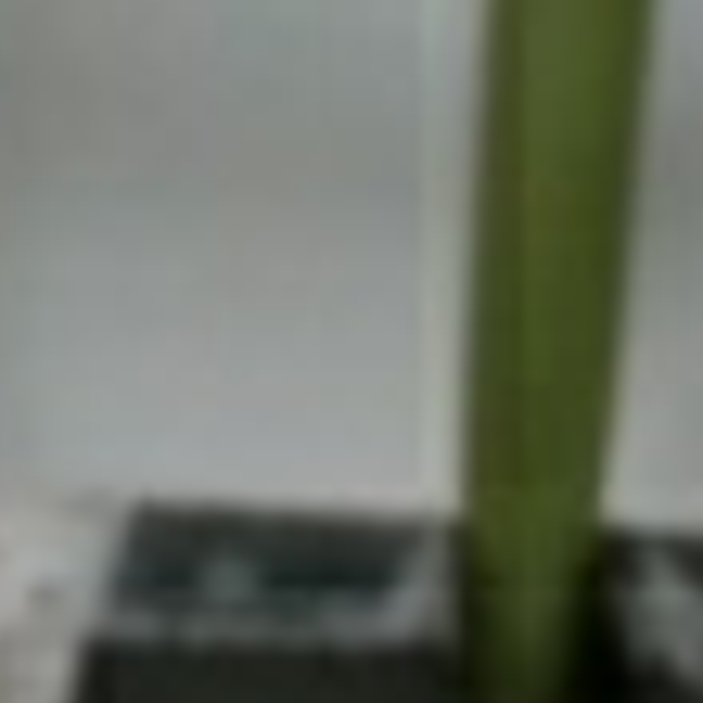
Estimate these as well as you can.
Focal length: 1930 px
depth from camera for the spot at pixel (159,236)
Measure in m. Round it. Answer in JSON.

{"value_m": 0.16}

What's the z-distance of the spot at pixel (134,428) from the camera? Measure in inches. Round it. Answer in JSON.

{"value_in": 7}

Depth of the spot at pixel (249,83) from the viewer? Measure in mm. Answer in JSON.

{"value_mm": 159}

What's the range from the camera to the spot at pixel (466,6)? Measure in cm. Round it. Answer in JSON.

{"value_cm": 16}

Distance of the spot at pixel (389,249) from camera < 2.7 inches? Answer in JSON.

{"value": false}

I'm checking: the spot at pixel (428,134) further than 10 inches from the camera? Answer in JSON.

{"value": false}

